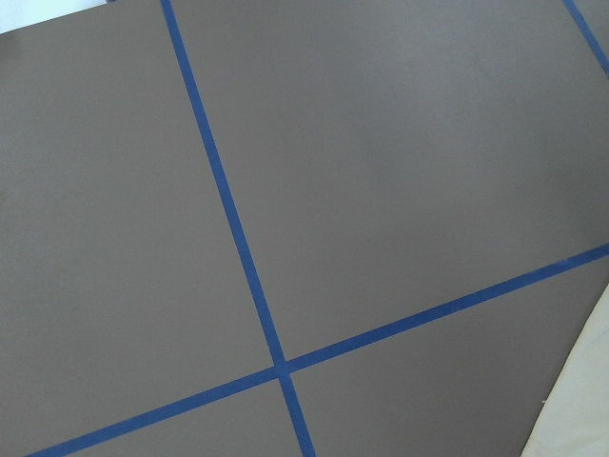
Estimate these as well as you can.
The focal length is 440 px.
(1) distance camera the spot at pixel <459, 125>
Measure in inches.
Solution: Close to 17 inches.
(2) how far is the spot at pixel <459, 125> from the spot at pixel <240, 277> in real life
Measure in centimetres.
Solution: I get 25 centimetres.
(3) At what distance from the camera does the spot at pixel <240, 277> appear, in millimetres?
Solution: It's roughly 386 millimetres from the lens.
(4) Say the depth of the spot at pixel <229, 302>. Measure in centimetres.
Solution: Its depth is about 38 centimetres.
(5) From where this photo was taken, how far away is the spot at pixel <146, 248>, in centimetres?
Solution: Approximately 39 centimetres.
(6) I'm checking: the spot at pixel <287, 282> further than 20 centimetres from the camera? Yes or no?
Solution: Yes.
